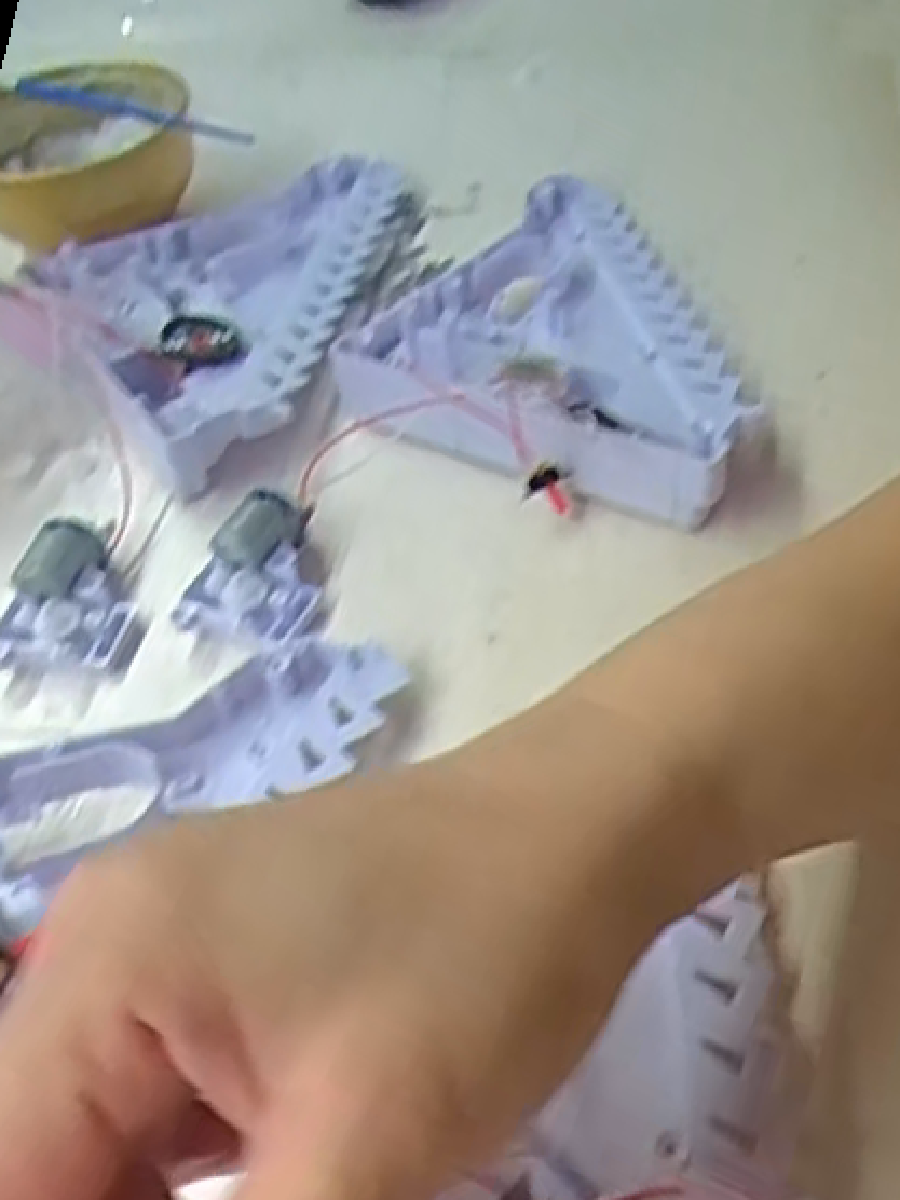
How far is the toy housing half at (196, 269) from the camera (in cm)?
45.8
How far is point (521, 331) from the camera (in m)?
0.41
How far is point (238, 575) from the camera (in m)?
0.35
